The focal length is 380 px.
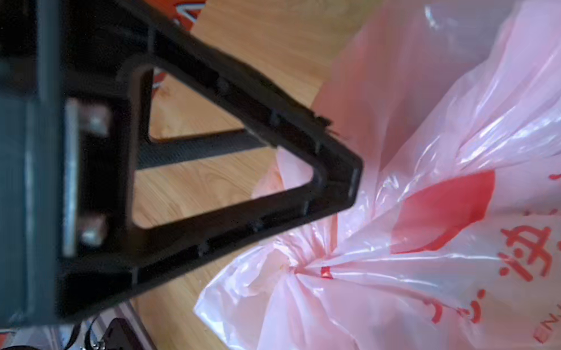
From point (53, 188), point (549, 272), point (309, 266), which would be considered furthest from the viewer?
point (309, 266)

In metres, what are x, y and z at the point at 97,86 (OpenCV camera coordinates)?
(-0.032, -0.014, 0.079)

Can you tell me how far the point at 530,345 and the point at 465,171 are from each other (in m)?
0.059

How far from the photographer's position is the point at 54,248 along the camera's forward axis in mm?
81

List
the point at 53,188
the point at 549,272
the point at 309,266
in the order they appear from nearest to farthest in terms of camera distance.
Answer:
the point at 53,188 < the point at 549,272 < the point at 309,266

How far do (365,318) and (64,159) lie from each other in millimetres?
91

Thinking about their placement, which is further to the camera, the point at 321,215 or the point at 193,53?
the point at 321,215

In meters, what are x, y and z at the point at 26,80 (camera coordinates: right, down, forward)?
(-0.042, -0.014, 0.078)

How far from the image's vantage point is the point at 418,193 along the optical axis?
0.127m

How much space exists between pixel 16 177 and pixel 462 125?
11.8cm

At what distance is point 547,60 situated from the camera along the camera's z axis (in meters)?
0.108

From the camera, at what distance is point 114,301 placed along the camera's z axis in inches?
3.53

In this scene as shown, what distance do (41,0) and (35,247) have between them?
0.132 ft

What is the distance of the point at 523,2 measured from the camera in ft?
0.384

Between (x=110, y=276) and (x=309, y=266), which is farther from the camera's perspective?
(x=309, y=266)

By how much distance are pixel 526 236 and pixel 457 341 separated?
39mm

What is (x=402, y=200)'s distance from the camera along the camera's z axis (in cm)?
13.0

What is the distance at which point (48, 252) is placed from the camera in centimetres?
8.1

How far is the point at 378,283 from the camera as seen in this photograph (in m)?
0.123

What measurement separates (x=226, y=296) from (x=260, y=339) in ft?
0.089

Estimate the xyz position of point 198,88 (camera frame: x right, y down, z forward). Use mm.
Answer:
(-16, -16, 88)

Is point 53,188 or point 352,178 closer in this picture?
point 53,188

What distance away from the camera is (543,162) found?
0.110 m
